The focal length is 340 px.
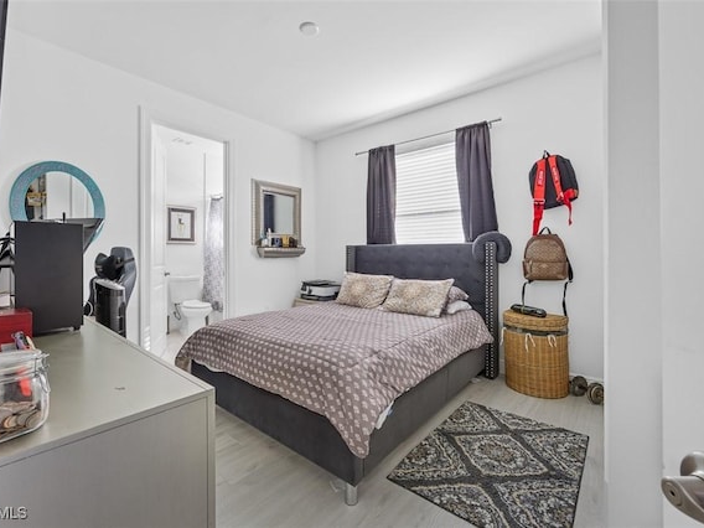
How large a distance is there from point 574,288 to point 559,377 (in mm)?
745

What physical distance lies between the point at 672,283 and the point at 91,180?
3395 millimetres

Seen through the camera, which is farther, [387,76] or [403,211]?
[403,211]

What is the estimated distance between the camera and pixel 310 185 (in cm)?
468

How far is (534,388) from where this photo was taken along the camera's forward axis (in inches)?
108

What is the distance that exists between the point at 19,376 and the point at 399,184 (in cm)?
368

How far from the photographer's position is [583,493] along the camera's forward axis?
1654 mm

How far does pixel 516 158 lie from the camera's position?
316 cm

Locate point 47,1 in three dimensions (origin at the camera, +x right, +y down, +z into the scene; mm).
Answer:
(-1915, -1648, 2054)

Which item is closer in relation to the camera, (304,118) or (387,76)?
(387,76)

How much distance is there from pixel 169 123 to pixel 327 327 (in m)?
2.49

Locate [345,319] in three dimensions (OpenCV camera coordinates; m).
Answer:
(-0.06, 0.45, 2.77)

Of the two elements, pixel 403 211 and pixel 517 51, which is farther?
pixel 403 211

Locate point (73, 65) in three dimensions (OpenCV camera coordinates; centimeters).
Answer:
(-218, -156, 257)

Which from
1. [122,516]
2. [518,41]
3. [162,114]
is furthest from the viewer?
[162,114]

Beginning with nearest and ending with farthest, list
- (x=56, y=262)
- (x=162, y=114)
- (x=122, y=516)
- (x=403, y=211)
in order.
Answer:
(x=122, y=516)
(x=56, y=262)
(x=162, y=114)
(x=403, y=211)

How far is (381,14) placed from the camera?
225 centimetres

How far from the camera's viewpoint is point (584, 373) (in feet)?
9.45

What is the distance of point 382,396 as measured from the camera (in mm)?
1635

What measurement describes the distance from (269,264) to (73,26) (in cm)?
265

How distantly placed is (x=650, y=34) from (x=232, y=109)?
378cm

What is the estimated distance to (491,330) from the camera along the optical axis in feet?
10.2

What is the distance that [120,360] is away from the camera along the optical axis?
102cm
